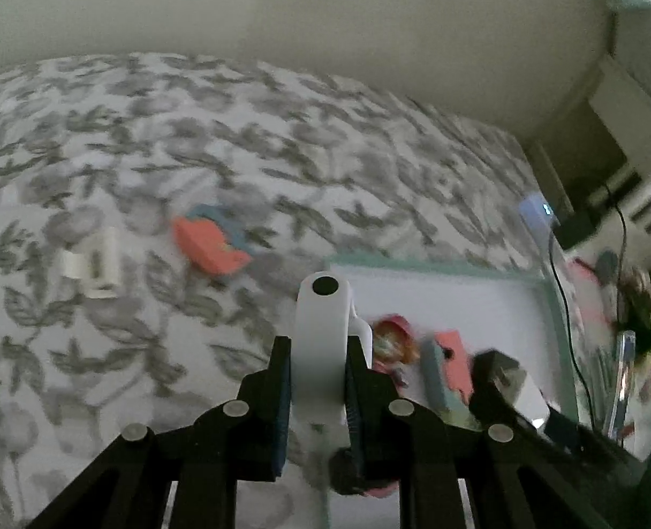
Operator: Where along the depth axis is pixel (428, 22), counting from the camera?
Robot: Approx. 405 millimeters
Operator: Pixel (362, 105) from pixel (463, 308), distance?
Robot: Approx. 311 millimeters
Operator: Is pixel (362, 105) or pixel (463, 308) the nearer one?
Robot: Pixel (463, 308)
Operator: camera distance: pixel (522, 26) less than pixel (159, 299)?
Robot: No
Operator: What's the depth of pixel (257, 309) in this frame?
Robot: Approx. 264 millimeters
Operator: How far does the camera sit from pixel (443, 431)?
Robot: Approx. 68 millimeters
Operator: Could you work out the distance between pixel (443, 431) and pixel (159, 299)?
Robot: Approx. 239 millimeters
